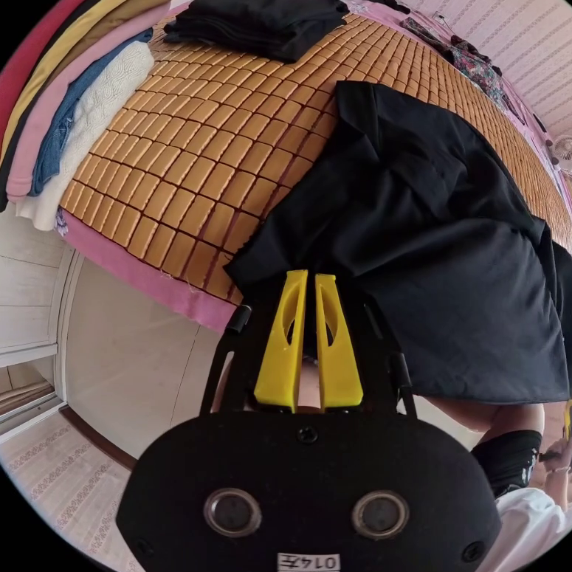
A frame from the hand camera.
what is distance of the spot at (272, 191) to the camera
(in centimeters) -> about 18.3 centimeters
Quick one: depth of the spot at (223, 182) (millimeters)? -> about 181 millimeters
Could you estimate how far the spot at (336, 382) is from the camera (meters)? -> about 0.066 meters
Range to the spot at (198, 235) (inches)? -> about 7.0 inches
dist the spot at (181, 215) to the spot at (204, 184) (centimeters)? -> about 3.7 centimeters
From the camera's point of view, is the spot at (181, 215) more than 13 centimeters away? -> yes
